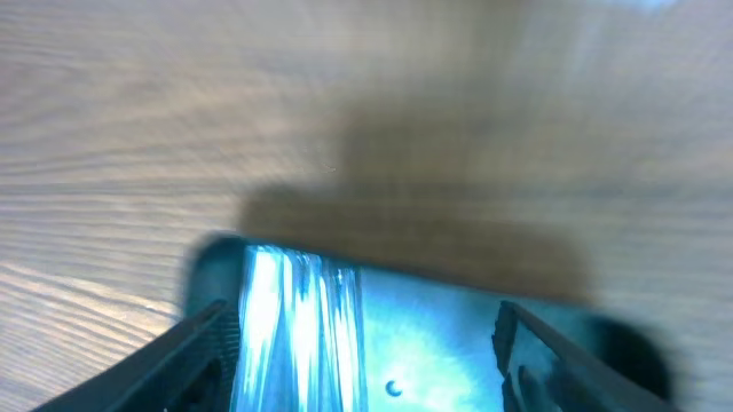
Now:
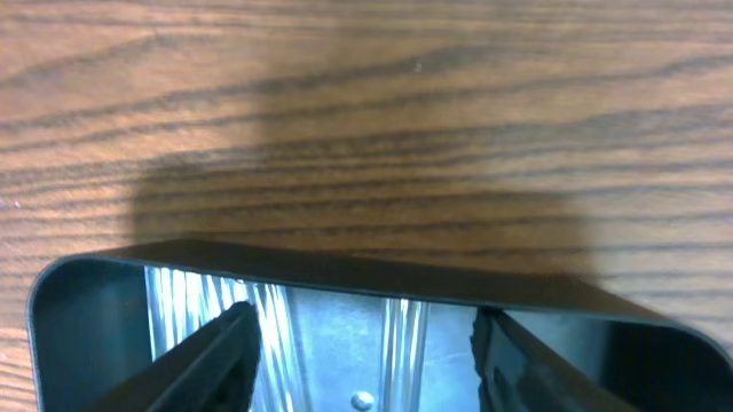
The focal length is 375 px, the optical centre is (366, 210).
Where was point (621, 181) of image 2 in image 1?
[613, 232]
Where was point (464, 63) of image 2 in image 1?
[498, 134]
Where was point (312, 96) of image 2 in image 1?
[384, 147]
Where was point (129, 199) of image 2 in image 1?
[239, 206]
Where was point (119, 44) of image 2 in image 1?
[254, 98]
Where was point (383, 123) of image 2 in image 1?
[434, 170]
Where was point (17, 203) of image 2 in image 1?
[158, 201]
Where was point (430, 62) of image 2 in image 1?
[473, 131]
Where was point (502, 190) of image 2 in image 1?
[520, 229]
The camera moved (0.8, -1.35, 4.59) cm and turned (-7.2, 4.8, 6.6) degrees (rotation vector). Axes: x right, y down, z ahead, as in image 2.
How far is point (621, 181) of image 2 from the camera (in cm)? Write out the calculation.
In image 1: (613, 232)
Lens distortion: small
Without the rotation = (613, 232) rotated by (7.2, -4.8, -6.6) degrees = (570, 159)
Shift in x = 570 − 621 = -51 px
Pixels from centre = 570 − 366 = 204 px
Depth = (focal length × move right − pixels from centre × move ahead) ÷ shift = (375 × 0.8 − 204 × 4.59) ÷ (-51) = (300 − 936.36) ÷ (-51) = -636.36 ÷ (-51) = 12.5 cm
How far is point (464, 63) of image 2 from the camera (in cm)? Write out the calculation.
In image 1: (498, 134)
Lens distortion: small
Without the rotation = (498, 134) rotated by (7.2, -4.8, -6.6) degrees = (455, 73)
Shift in y = 73 − 63 = 10 px
Pixels from centre = 73 − 210 = -137 px
Depth = (focal length × move down − pixels from centre × move ahead) ÷ shift = (375 × (-1.35) − (-137) × 4.59) ÷ 10 = (-506.25 − (-628.83)) ÷ 10 = 122.58 ÷ 10 = 12.3 cm
